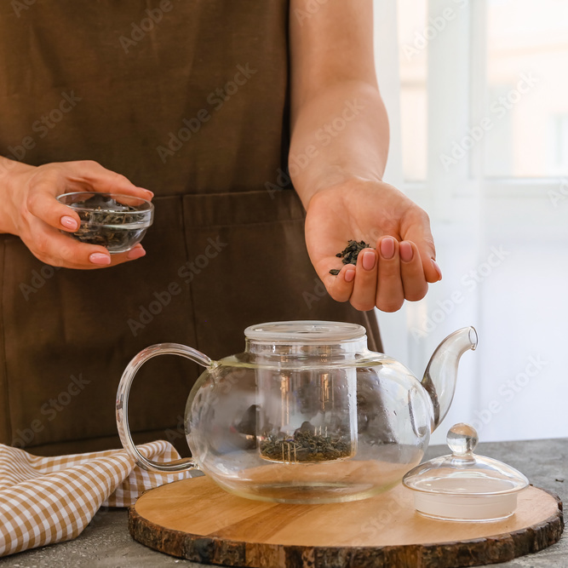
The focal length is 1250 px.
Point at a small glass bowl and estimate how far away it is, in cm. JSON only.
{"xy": [109, 219], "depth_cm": 99.5}
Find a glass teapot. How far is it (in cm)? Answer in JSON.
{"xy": [306, 413], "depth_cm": 79.7}
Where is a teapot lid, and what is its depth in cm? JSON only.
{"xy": [464, 470], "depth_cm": 78.9}
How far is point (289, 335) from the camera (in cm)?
81.3
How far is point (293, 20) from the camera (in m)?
1.204
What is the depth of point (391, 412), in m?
0.810
